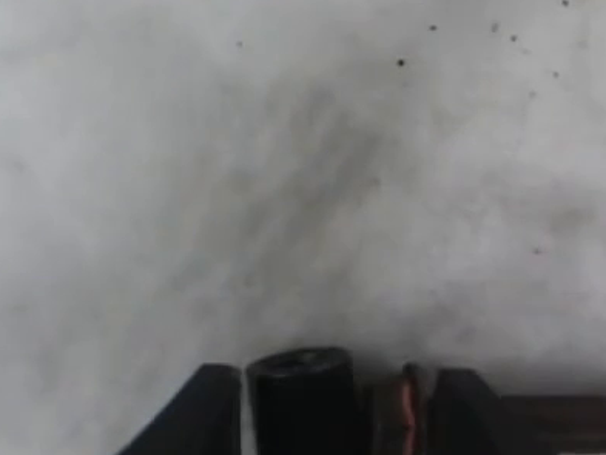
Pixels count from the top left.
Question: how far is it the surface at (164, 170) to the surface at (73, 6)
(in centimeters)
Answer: 3.2 cm

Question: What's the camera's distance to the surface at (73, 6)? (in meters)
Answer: 0.135 m

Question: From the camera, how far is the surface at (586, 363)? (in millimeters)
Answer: 139 mm

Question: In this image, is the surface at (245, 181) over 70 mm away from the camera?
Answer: yes

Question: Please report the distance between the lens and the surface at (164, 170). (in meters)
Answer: 0.136 m

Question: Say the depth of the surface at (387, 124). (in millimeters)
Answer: 136 mm

